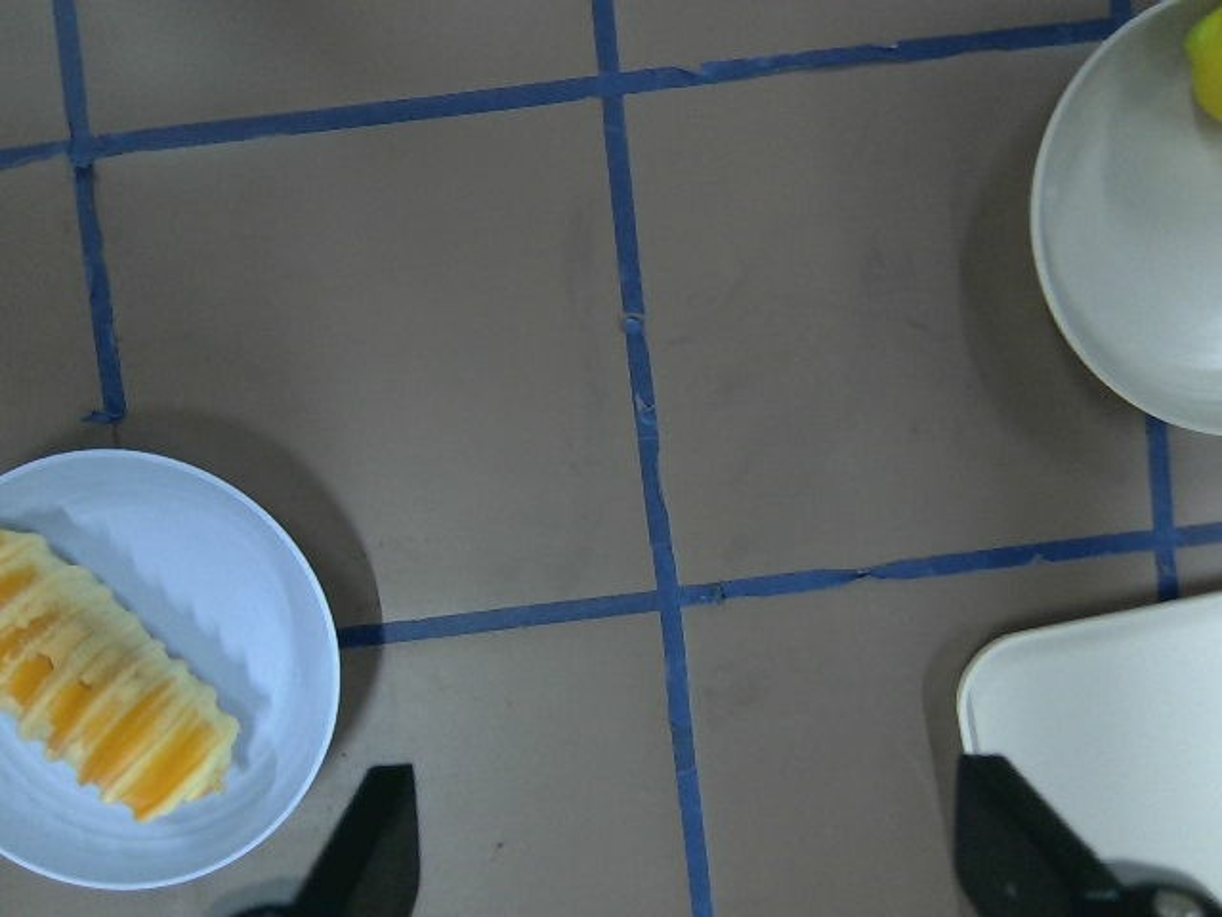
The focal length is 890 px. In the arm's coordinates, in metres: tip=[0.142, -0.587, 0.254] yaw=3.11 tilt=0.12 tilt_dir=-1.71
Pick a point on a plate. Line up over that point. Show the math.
Plate: pixel (214, 577)
Where the gripper would land: (636, 582)
Offset right in the picture ≈ -0.198 m
Offset up in the picture ≈ 0.008 m
Picture right, in the arm's axes = (cos(yaw), sin(yaw)) = (cos(3.11), sin(3.11)) = (-1.000, 0.032)
Picture up, in the arm's axes = (-sin(yaw), cos(yaw)) = (-0.032, -1.000)
Move = offset right × picture right + offset up × picture up = -0.198 × (-1.000, 0.032) + 0.008 × (-0.032, -1.000) = (0.198, -0.014) m
Goal = tip + move = (0.142, -0.587) + (0.198, -0.014) = (0.340, -0.601) m
Length of the move = √(0.198² + (-0.014)²) = 0.198 m
Lined up before moving (within 0.02 m)? 0.198 ≥ 0.02, so no
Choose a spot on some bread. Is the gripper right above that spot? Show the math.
Bread: pixel (90, 688)
Where the gripper would land: (636, 582)
Offset right in the picture ≈ -0.234 m
Offset up in the picture ≈ -0.033 m
Picture right, in the arm's axes = (cos(yaw), sin(yaw)) = (cos(3.11), sin(3.11)) = (-1.000, 0.032)
Picture up, in the arm's axes = (-sin(yaw), cos(yaw)) = (-0.032, -1.000)
Move = offset right × picture right + offset up × picture up = -0.234 × (-1.000, 0.032) + (-0.033) × (-0.032, -1.000) = (0.235, 0.026) m
Goal = tip + move = (0.142, -0.587) + (0.235, 0.026) = (0.377, -0.561) m
Length of the move = √(0.235² + 0.026²) = 0.236 m
Lined up (within 0.02 m)? 0.236 ≥ 0.02, so no
